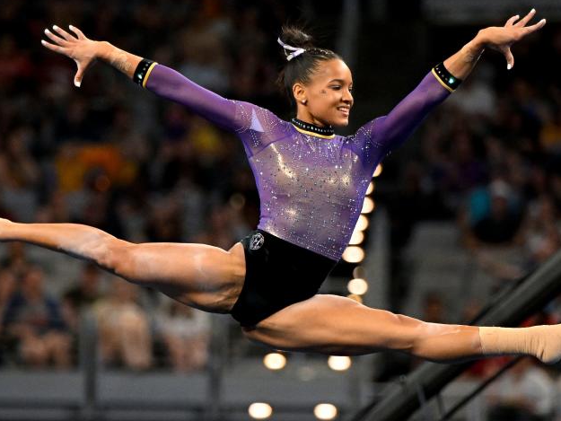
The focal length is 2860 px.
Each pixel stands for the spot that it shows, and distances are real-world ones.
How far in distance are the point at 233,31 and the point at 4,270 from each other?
255 inches

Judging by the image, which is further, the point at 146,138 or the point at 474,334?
the point at 146,138

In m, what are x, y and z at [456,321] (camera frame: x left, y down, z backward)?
(-1.26, 0.79, -20.41)

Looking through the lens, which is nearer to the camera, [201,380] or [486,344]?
[486,344]

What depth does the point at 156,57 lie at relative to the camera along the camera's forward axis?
25.7 metres

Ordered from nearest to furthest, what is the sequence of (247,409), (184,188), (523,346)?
1. (523,346)
2. (247,409)
3. (184,188)

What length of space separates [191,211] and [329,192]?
13319 millimetres

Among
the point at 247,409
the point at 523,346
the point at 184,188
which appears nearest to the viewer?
the point at 523,346

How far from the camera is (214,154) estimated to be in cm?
2392

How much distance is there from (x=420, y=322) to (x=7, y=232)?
4.44ft

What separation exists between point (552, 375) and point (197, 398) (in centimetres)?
241

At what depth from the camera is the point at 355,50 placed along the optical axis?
27.8m

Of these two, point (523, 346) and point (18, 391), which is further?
point (18, 391)

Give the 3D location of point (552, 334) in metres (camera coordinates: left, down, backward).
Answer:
(-0.84, 0.38, -8.83)

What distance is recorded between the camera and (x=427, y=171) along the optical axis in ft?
78.1

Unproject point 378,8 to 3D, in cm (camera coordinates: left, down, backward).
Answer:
(-101, -209, -2954)

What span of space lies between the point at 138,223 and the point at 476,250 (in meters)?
2.74

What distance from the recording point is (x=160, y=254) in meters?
9.13

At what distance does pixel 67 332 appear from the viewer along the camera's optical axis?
19.8 metres

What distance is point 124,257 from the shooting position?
9142mm

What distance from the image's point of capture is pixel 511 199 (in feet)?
72.2

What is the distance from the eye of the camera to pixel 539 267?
1255 centimetres

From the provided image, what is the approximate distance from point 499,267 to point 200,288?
12.1 metres
